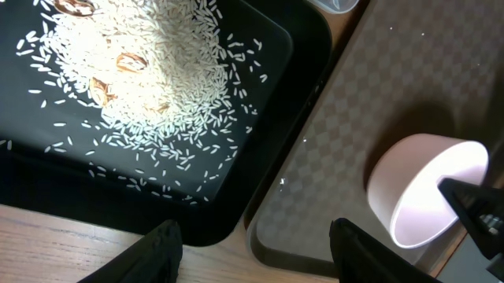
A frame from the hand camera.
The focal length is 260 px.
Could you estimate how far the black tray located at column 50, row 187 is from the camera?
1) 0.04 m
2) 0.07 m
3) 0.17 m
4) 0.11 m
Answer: 3)
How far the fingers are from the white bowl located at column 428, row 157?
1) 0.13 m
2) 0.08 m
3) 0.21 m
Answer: 3)
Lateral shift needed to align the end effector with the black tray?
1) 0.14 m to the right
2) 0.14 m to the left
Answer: 2)
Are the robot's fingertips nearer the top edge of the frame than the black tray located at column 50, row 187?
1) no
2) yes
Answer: 1)
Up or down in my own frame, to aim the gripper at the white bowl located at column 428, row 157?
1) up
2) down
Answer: 2)
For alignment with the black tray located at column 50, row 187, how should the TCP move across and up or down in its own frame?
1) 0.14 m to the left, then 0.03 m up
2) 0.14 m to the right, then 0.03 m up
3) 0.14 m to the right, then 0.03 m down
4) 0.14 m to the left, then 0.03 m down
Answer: 4)
